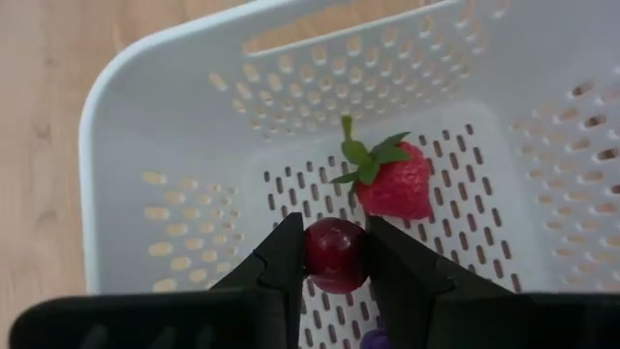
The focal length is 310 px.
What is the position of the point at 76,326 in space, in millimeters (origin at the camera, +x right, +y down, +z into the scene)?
(-28, 17, 36)

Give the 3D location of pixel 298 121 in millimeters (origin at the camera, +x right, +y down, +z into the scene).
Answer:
(-6, -23, 127)

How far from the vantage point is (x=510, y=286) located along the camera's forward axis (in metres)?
0.125

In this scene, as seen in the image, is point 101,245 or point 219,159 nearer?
point 101,245

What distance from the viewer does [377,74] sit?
0.337 ft

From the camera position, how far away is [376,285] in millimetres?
94

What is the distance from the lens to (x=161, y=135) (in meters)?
0.092

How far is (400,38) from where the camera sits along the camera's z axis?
0.087m

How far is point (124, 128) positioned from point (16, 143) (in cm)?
15.0

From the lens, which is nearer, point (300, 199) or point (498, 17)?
point (498, 17)

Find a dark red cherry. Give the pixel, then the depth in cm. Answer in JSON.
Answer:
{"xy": [335, 254], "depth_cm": 8.7}

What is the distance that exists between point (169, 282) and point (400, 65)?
9.6 cm

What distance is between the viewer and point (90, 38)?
17.4 centimetres

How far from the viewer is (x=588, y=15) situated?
0.082 m

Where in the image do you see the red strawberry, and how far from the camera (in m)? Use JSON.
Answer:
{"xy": [392, 182], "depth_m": 0.114}

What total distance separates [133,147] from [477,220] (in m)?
0.128

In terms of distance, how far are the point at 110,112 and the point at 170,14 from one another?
0.398 ft

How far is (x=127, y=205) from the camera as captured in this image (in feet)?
0.257

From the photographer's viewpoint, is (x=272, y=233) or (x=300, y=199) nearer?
(x=272, y=233)
